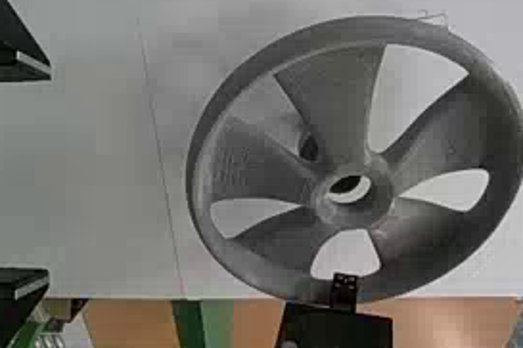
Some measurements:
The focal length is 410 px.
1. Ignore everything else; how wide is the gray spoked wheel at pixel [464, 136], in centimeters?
Roughly 27.3 centimeters.
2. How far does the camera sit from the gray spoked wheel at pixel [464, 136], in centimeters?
Depth: 35.4 centimeters.
